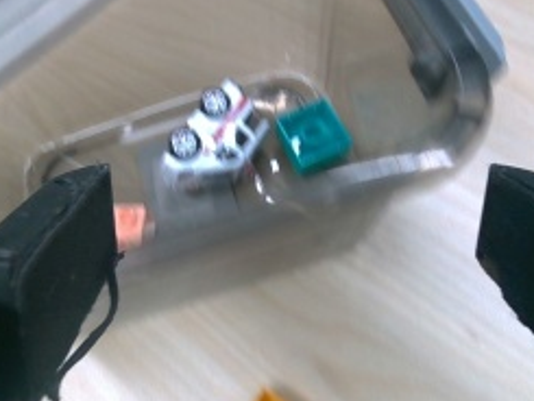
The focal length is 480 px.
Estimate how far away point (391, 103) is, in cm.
20.7
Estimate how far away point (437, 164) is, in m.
0.134
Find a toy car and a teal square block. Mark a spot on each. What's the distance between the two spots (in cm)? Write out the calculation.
Toy car: pixel (214, 147), depth: about 24.9 cm
Teal square block: pixel (312, 134), depth: about 26.9 cm
Gap across the image: about 5.4 cm
Depth gap = 26.9 - 24.9 = 2.0 cm
Distance = sqrt(gap across the image^2 + depth gap^2) = sqrt(5.4^2 + 2.0^2) = 5.8 cm
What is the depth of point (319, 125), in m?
0.267
